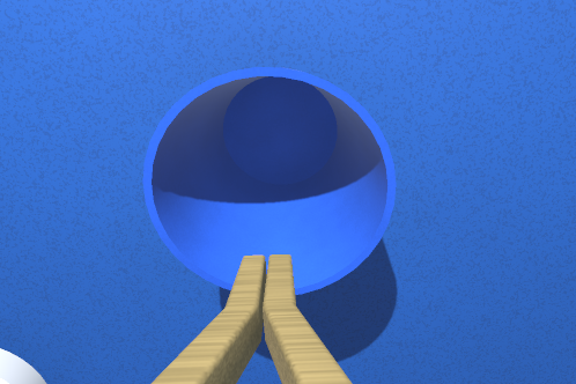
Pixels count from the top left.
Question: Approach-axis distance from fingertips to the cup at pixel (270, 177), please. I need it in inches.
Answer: Along the tool axis, the cup at pixel (270, 177) sits beyond the tool tip by 3.8 inches.

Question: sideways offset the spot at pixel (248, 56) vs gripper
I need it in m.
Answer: I need to move sideways to line up with the spot at pixel (248, 56), and the move is 0.015 metres to the left.

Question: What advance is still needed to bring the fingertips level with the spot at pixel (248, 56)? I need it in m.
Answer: Ignoring sideways offset, the spot at pixel (248, 56) is ahead of the fingertips along the gripper's pointing direction by 0.102 metres.

